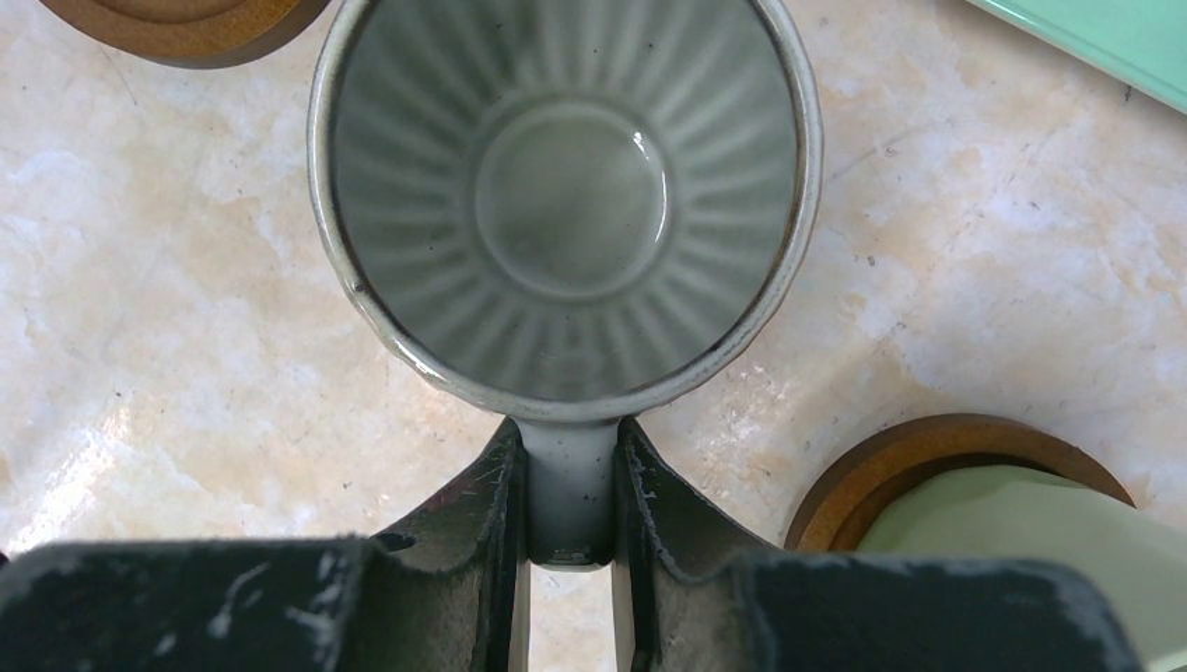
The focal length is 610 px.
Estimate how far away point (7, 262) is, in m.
0.197
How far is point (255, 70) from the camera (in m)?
0.184
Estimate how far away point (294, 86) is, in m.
0.184
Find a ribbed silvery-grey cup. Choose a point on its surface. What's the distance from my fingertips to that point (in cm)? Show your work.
Where the fingertips would meet: pixel (578, 423), depth ≈ 14.9 cm
Ribbed silvery-grey cup: pixel (566, 150), depth ≈ 13.7 cm
Forward = object depth - fingertip depth = 13.7 - 14.9 = -1.2 cm
Right of the fingertips ≈ -0.2 cm
Down from the fingertips ≈ -6.3 cm
Total distance = √(forward² + right² + down²) = √((-1.2)² + (-0.2)² + (-6.3)²) = 6.4 cm
